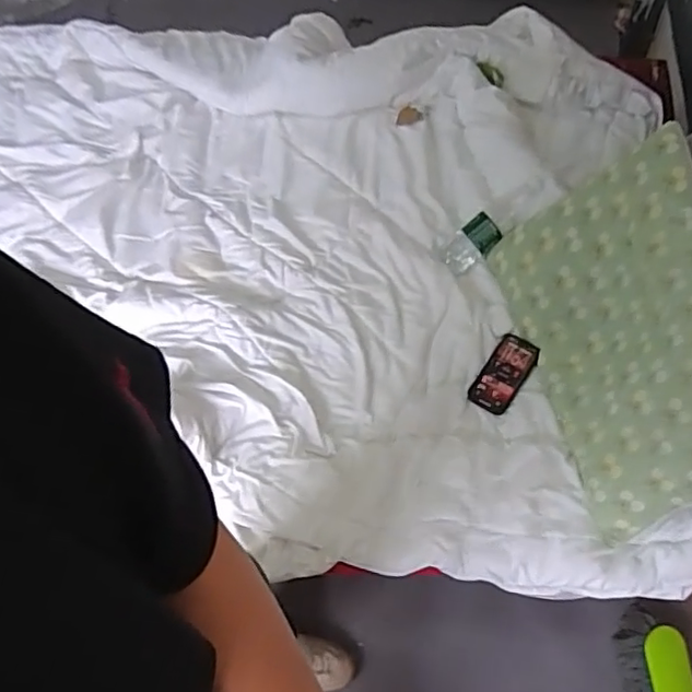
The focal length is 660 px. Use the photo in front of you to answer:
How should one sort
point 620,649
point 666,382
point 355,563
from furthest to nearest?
1. point 620,649
2. point 355,563
3. point 666,382

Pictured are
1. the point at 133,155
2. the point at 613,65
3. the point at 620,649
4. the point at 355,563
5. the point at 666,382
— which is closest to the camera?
the point at 666,382

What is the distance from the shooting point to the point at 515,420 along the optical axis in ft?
3.629

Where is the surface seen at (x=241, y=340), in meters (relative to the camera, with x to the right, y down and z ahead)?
(-0.179, -0.001, 1.253)

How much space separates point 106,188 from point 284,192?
35.7cm

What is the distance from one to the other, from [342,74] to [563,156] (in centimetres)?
49.0

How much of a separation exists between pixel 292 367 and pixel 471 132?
0.600m

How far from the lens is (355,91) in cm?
147.0

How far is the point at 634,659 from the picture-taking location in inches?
45.39

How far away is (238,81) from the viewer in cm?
156.1

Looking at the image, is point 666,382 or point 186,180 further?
point 186,180

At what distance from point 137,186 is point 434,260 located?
640 millimetres

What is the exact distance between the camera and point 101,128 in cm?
159.7

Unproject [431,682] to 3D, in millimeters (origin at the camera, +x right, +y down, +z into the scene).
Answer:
(170, 679, 1233)

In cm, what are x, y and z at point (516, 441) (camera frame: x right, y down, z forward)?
(29.3, 16.4, 107.7)

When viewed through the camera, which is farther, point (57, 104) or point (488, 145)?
point (57, 104)

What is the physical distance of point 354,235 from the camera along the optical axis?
1.335 m

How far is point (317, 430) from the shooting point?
1.153m

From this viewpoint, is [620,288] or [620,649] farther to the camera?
[620,649]

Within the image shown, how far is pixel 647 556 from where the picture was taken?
940 millimetres

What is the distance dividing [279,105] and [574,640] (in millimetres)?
1274

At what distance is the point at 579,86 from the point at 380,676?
1.268 m

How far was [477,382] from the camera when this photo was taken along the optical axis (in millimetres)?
1153
